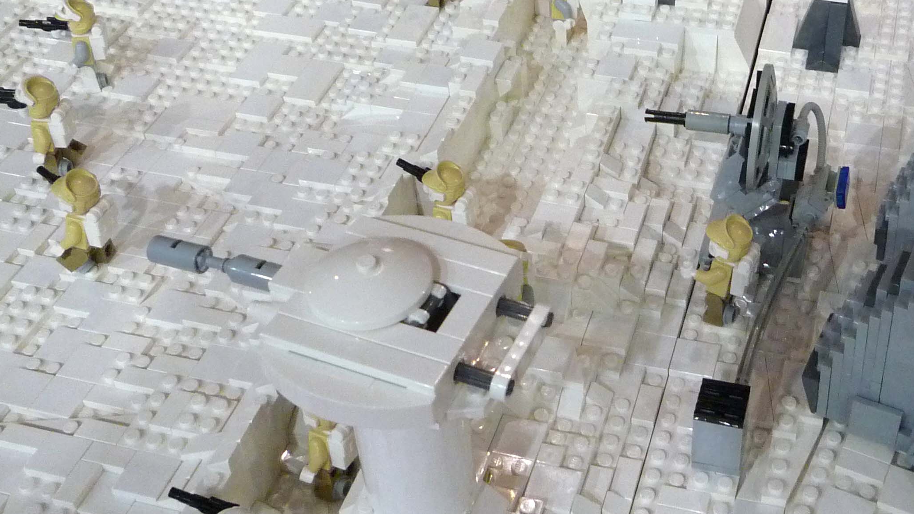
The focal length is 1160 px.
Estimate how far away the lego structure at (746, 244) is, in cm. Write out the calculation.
Endpoints: (690, 110), (739, 475)
Real size ≈ 13.3 cm
Apparent size = √((739 - 690)² + (475 - 110)²) = 368 px
Distance from the camera = focal length × real size / apparent size = 1160 × 13.3 / 368 = 41.9 cm
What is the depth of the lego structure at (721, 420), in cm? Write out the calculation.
Endpoints: (725, 381), (714, 471)
Real size ≈ 3.0 cm
Apparent size = √((725 - 714)² + (471 - 381)²) = 91 px
Distance from the camera = focal length × real size / apparent size = 1160 × 3.0 / 91 = 38.2 cm
